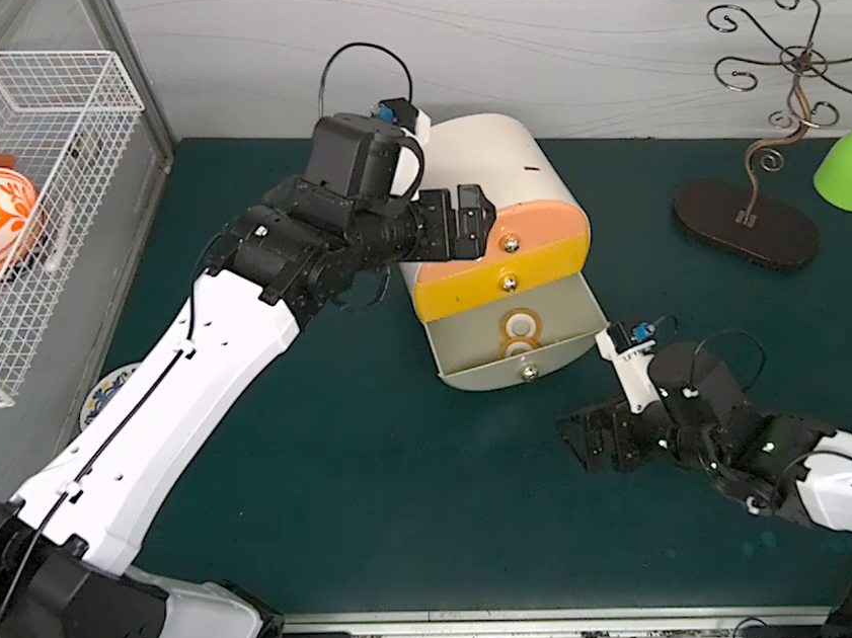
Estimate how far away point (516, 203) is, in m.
0.827
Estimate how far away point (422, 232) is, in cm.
65.5
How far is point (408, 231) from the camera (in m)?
0.637
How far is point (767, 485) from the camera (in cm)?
61.3
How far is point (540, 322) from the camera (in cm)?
98.4
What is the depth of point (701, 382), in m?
0.638
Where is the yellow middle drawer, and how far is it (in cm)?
(443, 295), 89.6 cm
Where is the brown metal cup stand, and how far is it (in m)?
(750, 224), 1.114 m
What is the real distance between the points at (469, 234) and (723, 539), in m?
0.484
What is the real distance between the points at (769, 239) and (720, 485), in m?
0.539
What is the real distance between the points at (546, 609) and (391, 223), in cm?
47.8
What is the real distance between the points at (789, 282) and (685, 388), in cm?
51.8
